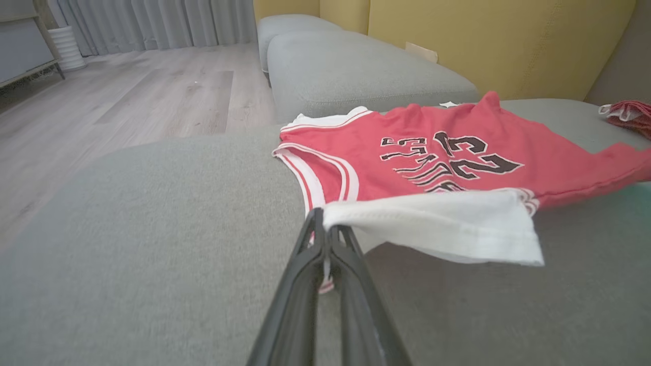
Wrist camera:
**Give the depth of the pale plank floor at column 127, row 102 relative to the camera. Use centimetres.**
155.0

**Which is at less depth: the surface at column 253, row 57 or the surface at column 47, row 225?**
surface at column 47, row 225

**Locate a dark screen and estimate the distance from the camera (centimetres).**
dark screen not visible

